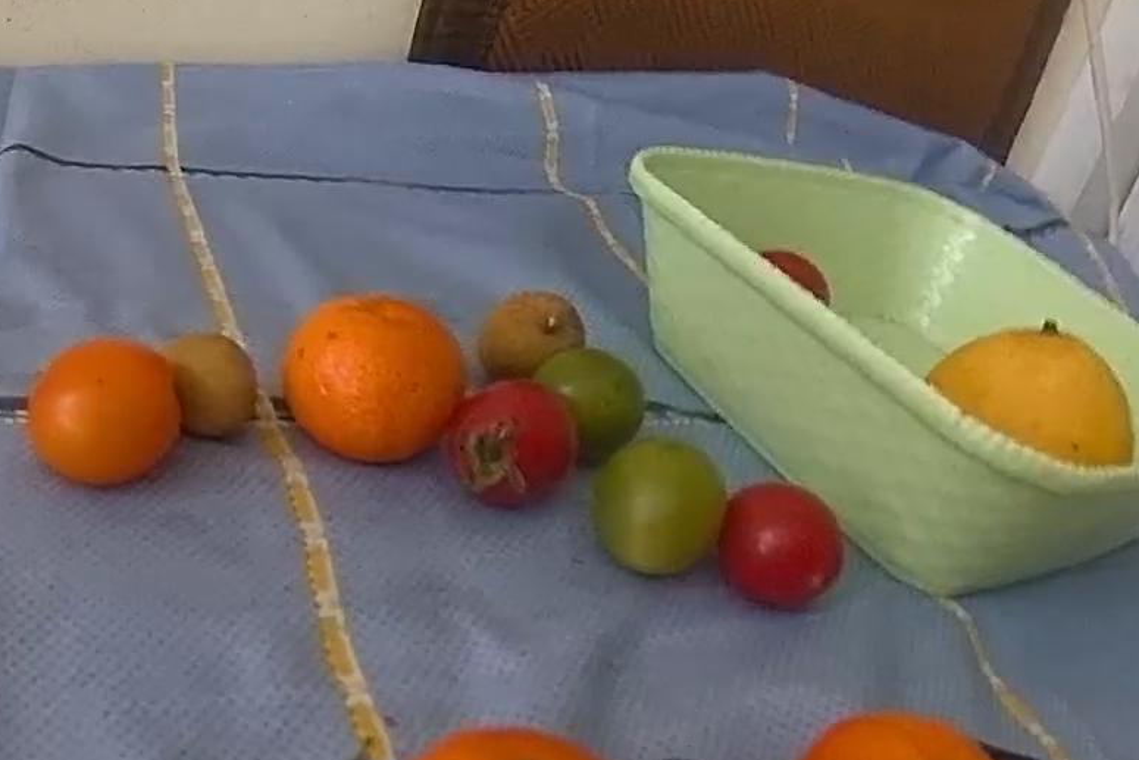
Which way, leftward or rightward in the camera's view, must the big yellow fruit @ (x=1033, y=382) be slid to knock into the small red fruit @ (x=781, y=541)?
leftward

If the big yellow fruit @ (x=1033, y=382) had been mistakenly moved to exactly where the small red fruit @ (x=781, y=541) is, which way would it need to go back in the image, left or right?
right

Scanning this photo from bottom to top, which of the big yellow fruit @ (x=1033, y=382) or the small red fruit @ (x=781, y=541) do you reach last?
the big yellow fruit

